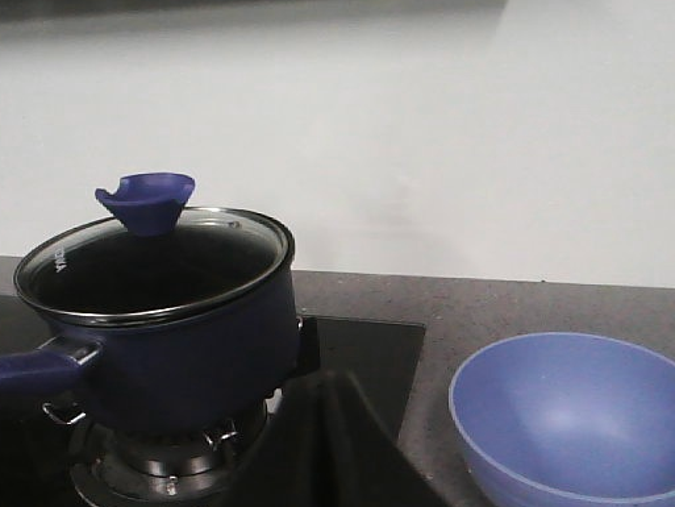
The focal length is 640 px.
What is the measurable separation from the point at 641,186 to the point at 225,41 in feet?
1.320

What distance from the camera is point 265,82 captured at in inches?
24.22

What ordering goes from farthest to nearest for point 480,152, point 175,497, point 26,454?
point 480,152
point 26,454
point 175,497

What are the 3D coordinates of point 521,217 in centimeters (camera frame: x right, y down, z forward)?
(17.7, -3.4, 62.4)

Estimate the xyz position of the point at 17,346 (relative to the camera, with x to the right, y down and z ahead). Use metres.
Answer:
(-0.307, 0.090, 0.616)

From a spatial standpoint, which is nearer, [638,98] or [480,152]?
[638,98]

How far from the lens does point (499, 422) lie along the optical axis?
42.4 cm

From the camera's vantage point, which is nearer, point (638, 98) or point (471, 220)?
point (638, 98)

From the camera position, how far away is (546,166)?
59.6 centimetres

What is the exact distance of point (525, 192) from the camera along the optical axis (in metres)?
0.612

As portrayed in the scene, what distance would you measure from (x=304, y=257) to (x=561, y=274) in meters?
0.263

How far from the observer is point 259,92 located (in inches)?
24.46

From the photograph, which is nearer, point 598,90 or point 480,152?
point 598,90

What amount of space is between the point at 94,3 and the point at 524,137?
0.427 metres

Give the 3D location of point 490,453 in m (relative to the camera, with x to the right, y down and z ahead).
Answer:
(0.094, 0.123, 0.403)

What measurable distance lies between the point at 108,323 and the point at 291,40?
0.347 m

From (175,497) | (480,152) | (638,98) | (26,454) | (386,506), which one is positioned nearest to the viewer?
(386,506)

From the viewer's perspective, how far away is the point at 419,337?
1.862 ft

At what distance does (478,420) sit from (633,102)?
319mm

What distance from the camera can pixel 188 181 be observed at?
41.8 centimetres

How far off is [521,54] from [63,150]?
0.489 meters

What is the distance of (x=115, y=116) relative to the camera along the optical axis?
2.202 feet

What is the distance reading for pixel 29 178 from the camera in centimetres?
74.0
